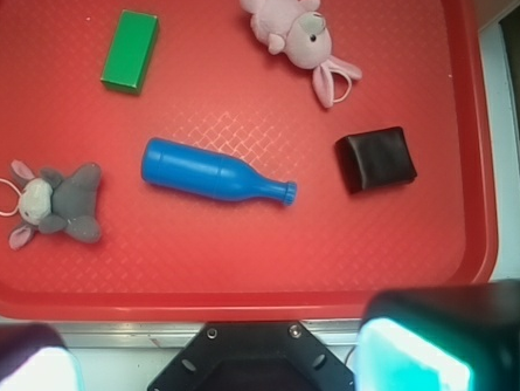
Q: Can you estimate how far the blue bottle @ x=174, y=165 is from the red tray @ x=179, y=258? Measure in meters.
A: approx. 0.068 m
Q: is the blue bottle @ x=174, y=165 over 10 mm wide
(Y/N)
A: Y
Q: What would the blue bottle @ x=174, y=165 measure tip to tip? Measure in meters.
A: approx. 0.107 m
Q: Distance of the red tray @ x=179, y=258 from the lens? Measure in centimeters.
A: approx. 28.2 cm
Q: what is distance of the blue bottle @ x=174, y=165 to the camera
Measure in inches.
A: approx. 10.2 in
